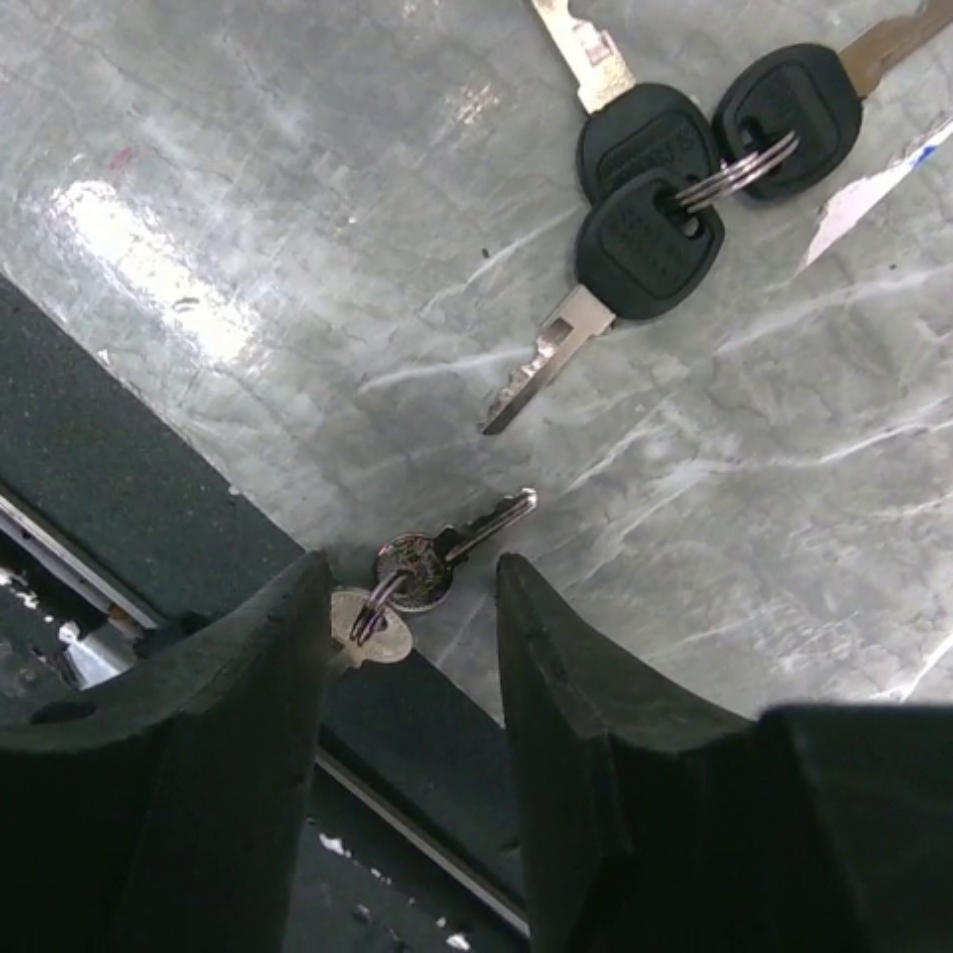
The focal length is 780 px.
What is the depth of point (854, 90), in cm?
12.8
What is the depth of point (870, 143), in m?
0.14
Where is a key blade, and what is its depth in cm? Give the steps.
Position in the image: (580, 316)
Edges: (489, 411), (598, 301)
Apparent size = sqrt((598 - 489)**2 + (411 - 301)**2) = 155 px
Actual size ~ 2.7 cm
Distance = focal length * actual size / apparent size = 780 * 2.7 / 155 = 13.6 cm
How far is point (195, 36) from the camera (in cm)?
12.6
